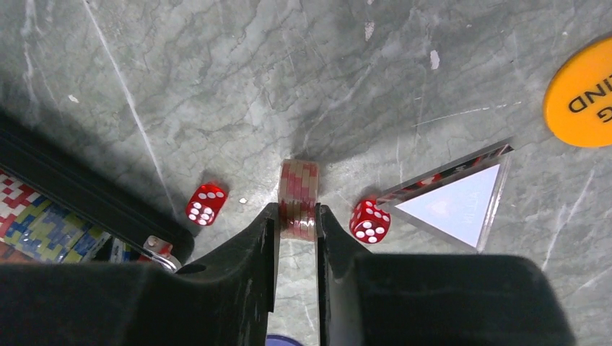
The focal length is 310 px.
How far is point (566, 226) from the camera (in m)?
0.17
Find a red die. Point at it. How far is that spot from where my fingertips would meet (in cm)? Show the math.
Where the fingertips would meet: at (299, 210), depth ≈ 14.9 cm
Red die: at (370, 220), depth ≈ 16.6 cm
Forward = object depth - fingertip depth = 16.6 - 14.9 = 1.7 cm
Right of the fingertips ≈ 3.7 cm
Down from the fingertips ≈ 0.7 cm
Straight-line distance = √(forward² + right² + down²) = √(1.7² + 3.7² + 0.7²) = 4.1 cm
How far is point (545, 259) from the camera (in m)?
0.18
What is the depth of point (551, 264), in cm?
18.6
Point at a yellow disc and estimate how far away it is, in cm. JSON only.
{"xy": [579, 94], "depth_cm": 13.3}
